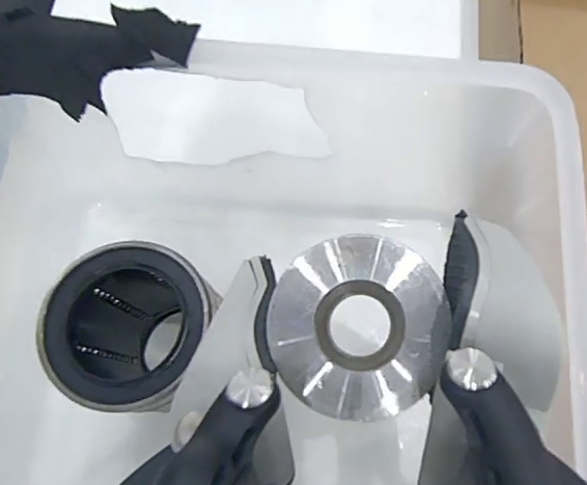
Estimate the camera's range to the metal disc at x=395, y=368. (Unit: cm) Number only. 10.5
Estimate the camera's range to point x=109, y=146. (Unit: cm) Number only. 20.8
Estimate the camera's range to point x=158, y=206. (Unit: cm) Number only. 24.5
